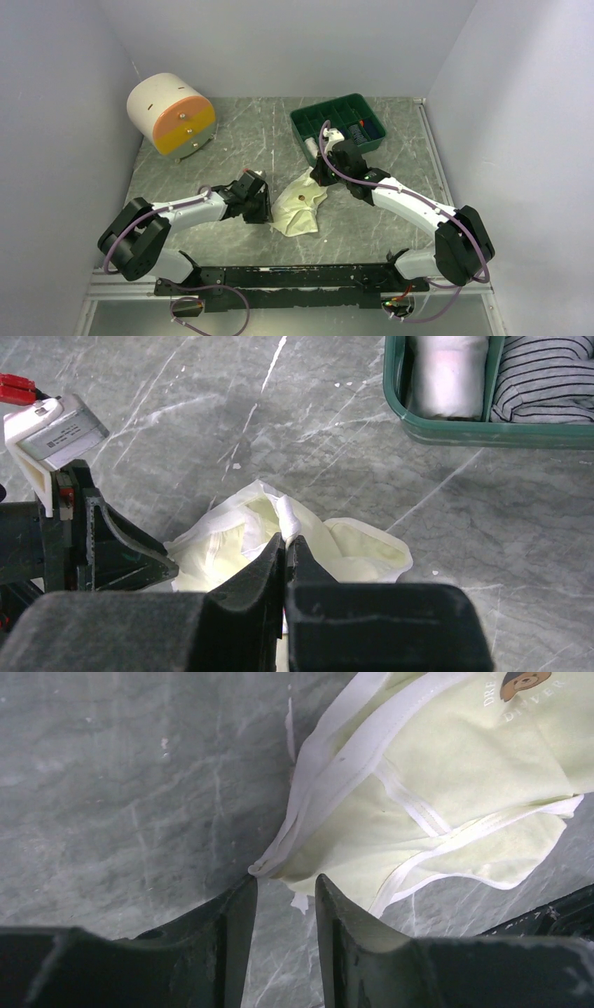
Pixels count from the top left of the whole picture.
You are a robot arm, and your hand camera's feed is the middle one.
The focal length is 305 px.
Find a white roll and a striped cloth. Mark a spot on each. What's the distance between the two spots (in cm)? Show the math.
White roll: at (449, 370), depth ≈ 19.3 cm
Striped cloth: at (539, 378), depth ≈ 17.4 cm
Difference across the image ≈ 4.5 cm
Depth difference = 19.3 - 17.4 = 1.9 cm
Distance = √(difference across the image² + depth difference²) = √(4.5² + 1.9²) = 4.9 cm
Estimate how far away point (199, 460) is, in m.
0.314
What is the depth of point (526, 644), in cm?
21.8
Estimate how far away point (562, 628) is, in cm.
21.2
